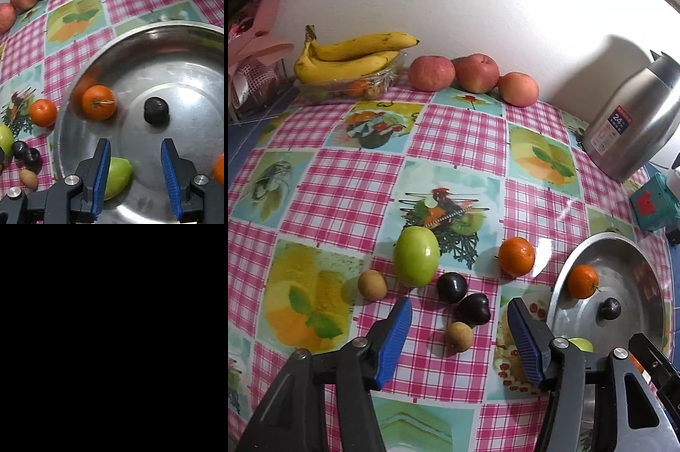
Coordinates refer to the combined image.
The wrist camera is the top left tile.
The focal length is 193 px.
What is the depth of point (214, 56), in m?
0.190
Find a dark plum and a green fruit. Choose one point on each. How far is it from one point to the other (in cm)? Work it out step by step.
Dark plum: pixel (156, 110), depth ≈ 17.9 cm
Green fruit: pixel (117, 177), depth ≈ 15.9 cm
Difference in the image plane ≈ 6.7 cm
Depth difference = 17.9 − 15.9 = 2.0 cm
Straight-line distance = √(difference in the image plane² + depth difference²) = √(6.7² + 2.0²) = 7.0 cm
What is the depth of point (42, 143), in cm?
22.9
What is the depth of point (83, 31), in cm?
27.8
